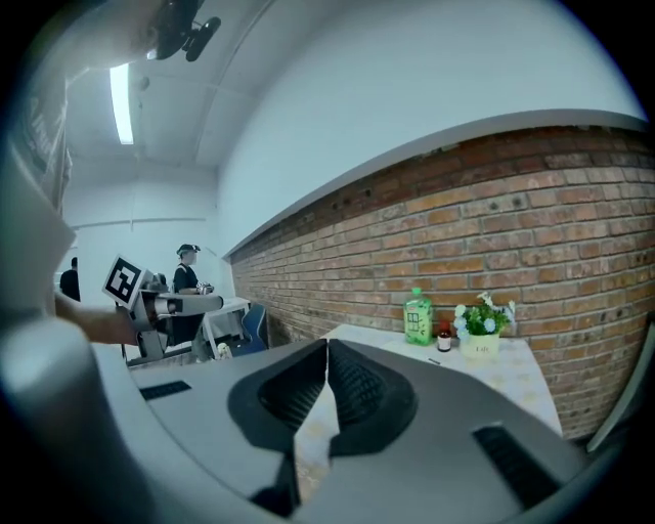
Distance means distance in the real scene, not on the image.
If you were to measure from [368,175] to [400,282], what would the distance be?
19.03 inches

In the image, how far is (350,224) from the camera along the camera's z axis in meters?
0.719

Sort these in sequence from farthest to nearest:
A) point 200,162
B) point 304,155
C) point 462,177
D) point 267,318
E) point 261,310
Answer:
point 200,162, point 267,318, point 261,310, point 304,155, point 462,177

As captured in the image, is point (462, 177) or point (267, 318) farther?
point (267, 318)

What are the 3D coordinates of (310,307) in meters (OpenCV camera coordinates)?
(-0.125, 0.296, 0.969)

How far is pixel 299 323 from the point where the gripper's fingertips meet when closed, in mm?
1075

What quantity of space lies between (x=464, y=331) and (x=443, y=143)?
578 millimetres

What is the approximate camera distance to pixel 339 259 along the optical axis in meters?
0.780

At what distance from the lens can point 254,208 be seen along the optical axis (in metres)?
1.122

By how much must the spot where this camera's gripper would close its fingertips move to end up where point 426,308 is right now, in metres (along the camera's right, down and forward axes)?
(0.327, 0.103, 0.347)

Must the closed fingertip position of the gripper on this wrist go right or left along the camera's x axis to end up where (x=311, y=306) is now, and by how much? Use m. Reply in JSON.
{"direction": "left", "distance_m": 0.110}

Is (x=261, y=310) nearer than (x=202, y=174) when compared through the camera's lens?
Yes

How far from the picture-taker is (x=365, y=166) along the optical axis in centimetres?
50.9

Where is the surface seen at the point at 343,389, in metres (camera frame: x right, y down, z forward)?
(0.009, 0.084, 0.084)

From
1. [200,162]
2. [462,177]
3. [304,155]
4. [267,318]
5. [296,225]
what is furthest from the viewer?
[200,162]

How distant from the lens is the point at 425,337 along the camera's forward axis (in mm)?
455

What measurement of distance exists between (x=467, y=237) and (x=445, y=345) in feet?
1.173

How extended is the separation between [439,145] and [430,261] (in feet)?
1.325

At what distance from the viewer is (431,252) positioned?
49.5cm

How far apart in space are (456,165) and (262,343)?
1.499m

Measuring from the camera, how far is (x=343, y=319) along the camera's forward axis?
79.2 centimetres

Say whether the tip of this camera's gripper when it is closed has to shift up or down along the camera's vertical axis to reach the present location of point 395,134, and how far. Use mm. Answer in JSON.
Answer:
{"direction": "up", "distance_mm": 465}

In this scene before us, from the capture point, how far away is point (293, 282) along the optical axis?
107.9 cm

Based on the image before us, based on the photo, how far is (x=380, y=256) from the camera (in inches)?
24.89

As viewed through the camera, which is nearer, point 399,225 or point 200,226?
point 399,225

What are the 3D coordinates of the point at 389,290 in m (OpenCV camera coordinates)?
(0.248, 0.119, 0.615)

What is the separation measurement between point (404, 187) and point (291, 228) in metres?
0.759
